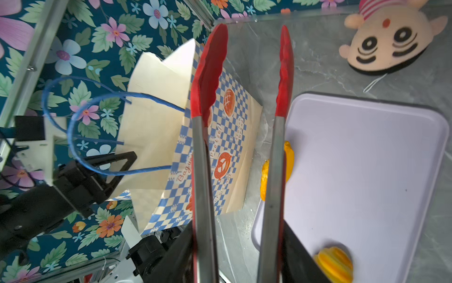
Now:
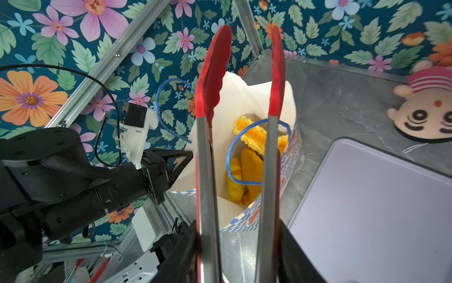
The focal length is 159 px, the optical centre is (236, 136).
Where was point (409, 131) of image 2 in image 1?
[363, 66]
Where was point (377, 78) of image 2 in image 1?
[330, 16]
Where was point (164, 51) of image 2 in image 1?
[93, 51]
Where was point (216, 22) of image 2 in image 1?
[147, 2]
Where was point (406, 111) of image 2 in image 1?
[356, 43]
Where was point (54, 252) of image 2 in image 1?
[51, 278]
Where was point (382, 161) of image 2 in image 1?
[344, 108]
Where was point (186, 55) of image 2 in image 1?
[123, 49]
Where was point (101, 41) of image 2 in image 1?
[8, 58]
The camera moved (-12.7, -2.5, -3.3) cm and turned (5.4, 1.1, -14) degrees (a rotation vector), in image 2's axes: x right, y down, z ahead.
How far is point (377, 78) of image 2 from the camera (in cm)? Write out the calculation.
In image 1: (330, 16)
Lens distortion: small, but non-square pixels can throw off triangulation
Depth ~ 47.9 cm
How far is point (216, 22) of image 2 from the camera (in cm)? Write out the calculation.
In image 1: (147, 2)
Lens distortion: small, but non-square pixels can throw off triangulation
Depth ~ 59.3 cm
